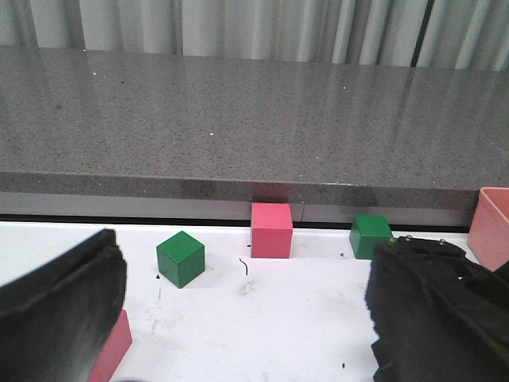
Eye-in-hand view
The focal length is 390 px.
Is the green cube seen at <180, 255> too wide for fingers limited to a 6 inches opening?
(a) Yes (b) No
=> (b) No
The pink block seen at <271, 218> stays put; if you carried the pink tray seen at <488, 235> there, would you move it right or left across the image?
(a) left (b) right
=> (a) left
When the green cube seen at <180, 255> is moved to the pink tray seen at <488, 235>, does it go right or left in the photo?
(a) right (b) left
=> (a) right
